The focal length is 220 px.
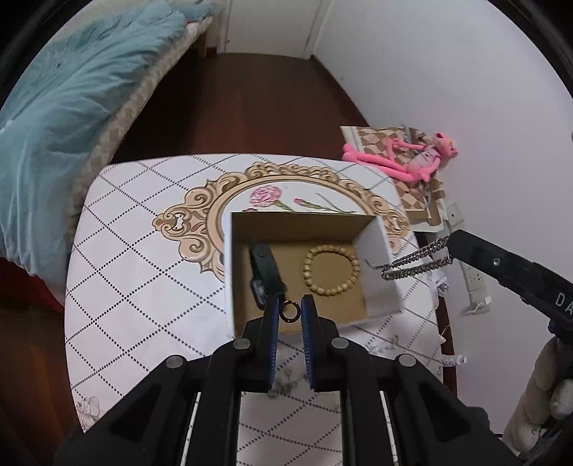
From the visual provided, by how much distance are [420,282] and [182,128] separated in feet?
3.832

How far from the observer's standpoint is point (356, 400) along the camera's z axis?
5.1 centimetres

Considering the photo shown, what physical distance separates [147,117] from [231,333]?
1.317 metres

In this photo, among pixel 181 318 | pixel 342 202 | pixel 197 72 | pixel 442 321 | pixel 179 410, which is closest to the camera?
pixel 179 410

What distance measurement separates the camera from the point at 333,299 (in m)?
0.269

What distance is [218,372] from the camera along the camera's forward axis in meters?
0.062

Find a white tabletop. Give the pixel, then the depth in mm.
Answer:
(136, 272), 226 mm

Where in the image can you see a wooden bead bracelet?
(331, 270)

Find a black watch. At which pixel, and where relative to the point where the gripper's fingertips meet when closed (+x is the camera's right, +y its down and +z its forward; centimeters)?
(264, 271), offset (-2.2, -0.8, 8.1)

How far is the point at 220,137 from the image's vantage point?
0.935 meters

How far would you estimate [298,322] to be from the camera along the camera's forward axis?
0.803 ft

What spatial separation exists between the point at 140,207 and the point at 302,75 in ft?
5.989

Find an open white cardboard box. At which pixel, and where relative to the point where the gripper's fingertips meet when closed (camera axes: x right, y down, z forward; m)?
[380, 259], offset (0.111, -0.016, 0.117)

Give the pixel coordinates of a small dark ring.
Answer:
(290, 311)

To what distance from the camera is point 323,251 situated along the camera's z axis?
0.948 ft

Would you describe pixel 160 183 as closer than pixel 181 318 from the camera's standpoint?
No

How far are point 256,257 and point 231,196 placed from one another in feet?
0.419

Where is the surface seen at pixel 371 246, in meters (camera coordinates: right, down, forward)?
(0.105, 0.003, 0.264)

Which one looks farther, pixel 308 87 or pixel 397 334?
pixel 308 87

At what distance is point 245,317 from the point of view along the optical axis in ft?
0.779

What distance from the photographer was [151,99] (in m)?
0.979

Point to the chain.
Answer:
[412,262]

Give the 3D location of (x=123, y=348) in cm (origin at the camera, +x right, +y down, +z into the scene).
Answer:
(-19.6, 12.5, 18.4)
